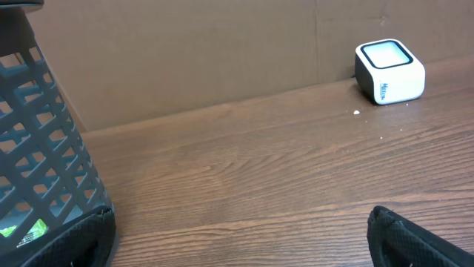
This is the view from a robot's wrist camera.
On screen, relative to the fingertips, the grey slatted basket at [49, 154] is higher.
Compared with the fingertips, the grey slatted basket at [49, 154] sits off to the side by 17.5 centimetres left.
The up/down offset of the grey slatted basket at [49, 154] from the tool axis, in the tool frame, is 4.2 centimetres down.
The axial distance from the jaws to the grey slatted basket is 12.0 centimetres.
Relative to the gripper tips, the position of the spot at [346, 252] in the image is lower.
